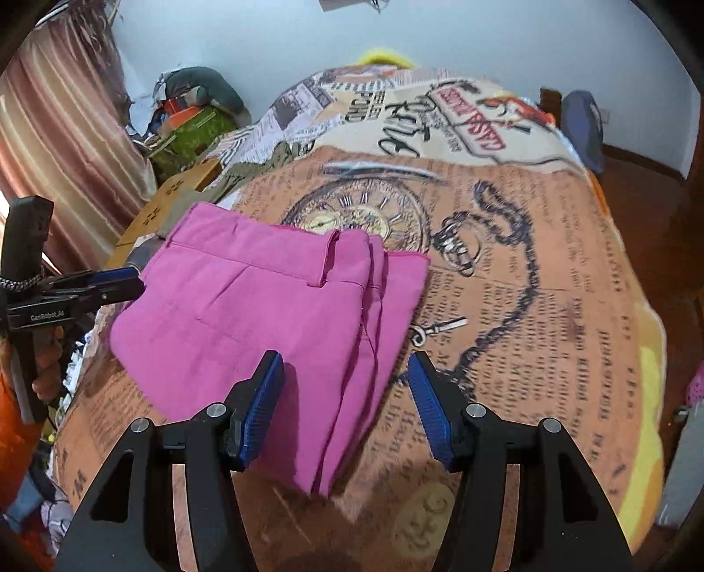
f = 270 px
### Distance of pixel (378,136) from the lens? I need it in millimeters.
Approximately 323 millimeters.

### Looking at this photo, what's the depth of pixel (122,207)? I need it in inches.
Approximately 49 inches.

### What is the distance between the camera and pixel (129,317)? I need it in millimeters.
Approximately 162 millimeters.

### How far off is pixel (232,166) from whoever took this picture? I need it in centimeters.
Approximately 51 centimeters.

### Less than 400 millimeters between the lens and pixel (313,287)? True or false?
True.

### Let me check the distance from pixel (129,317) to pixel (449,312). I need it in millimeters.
Approximately 238 millimeters.

